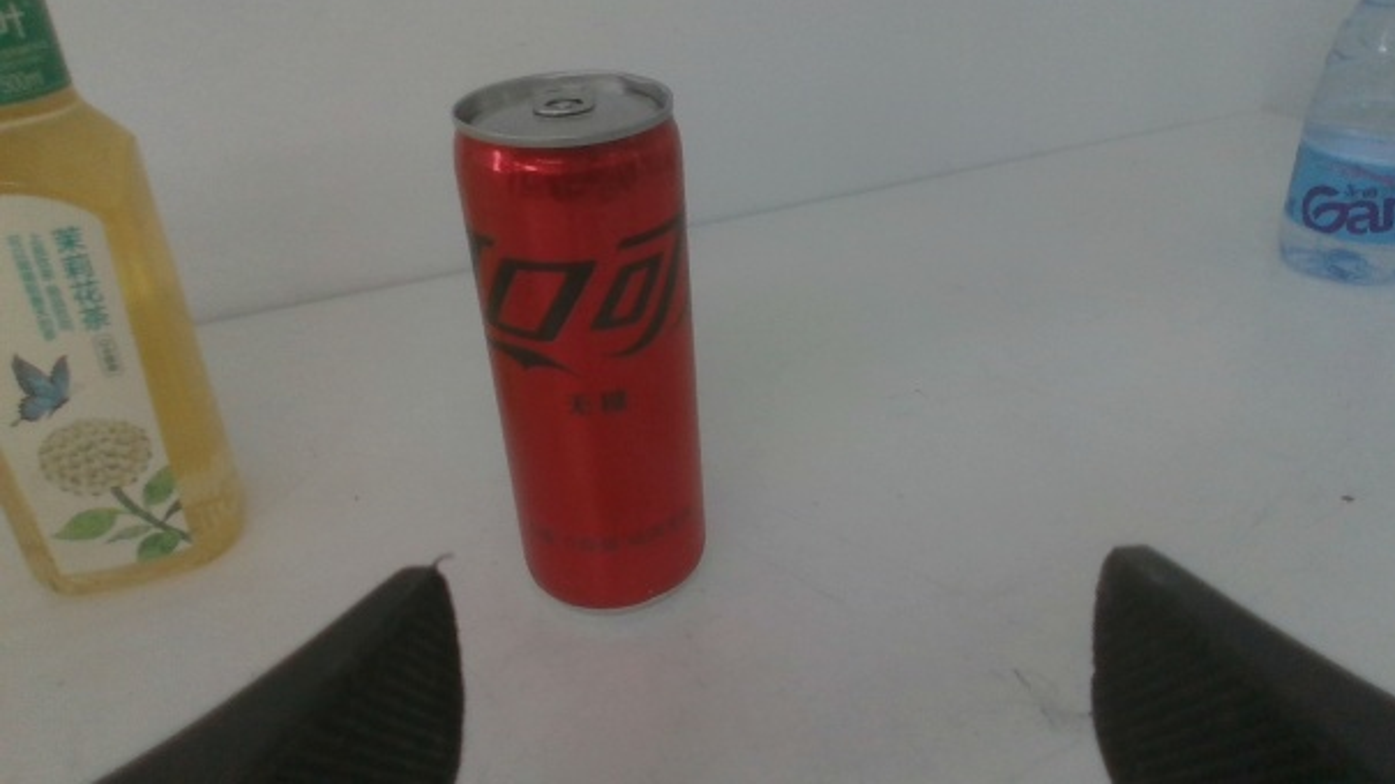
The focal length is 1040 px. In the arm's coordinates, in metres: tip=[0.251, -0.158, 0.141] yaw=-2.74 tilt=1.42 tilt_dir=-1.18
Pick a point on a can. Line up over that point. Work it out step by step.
Can: pixel (579, 337)
Going straight down, the gripper lands: below the image
Error right in the image: about -0.041 m
Error up in the image: about 0.140 m
Image right, in the arm's axes = (cos(yaw), sin(yaw)) = (cos(-2.74), sin(-2.74)) = (-0.920, -0.391)
Image up, in the arm's axes = (-sin(yaw), cos(yaw)) = (0.391, -0.920)
Move = error right * image right + error up * image up = -0.041 * (-0.920, -0.391) + 0.140 * (0.391, -0.920) = (0.092, -0.113) m
New position = tip + move = (0.251, -0.158) + (0.092, -0.113) = (0.343, -0.271) m
Distance to move = sqrt(0.092^2 + (-0.113)^2) = 0.146 m
Already lined up (within 0.02 m)? 0.146 >= 0.02, so no
